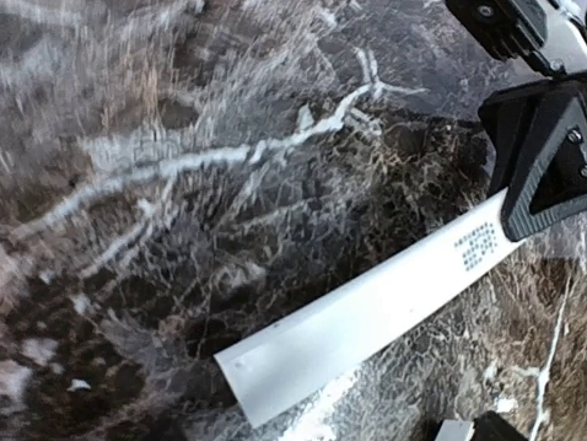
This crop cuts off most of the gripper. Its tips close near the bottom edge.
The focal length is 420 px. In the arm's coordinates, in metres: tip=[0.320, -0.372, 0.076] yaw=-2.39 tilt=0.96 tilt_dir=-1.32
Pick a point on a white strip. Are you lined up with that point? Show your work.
White strip: at (286, 361)
Going straight down, the gripper lands at: (246, 421)
Gap right in the image ≈ 0.001 m
Gap up in the image ≈ 0.021 m
Image right, in the arm's axes = (cos(yaw), sin(yaw)) = (cos(-2.39), sin(-2.39)) = (-0.731, -0.683)
Image up, in the arm's axes = (-sin(yaw), cos(yaw)) = (0.683, -0.731)
Move = gap right * image right + gap up * image up = 0.001 * (-0.731, -0.683) + 0.021 * (0.683, -0.731) = (0.014, -0.016) m
Goal = tip + move = (0.320, -0.372) + (0.014, -0.016) = (0.334, -0.388) m
Distance to move = sqrt(0.014^2 + (-0.016)^2) = 0.021 m
Lined up (within 0.02 m)? 0.021 >= 0.02, so no
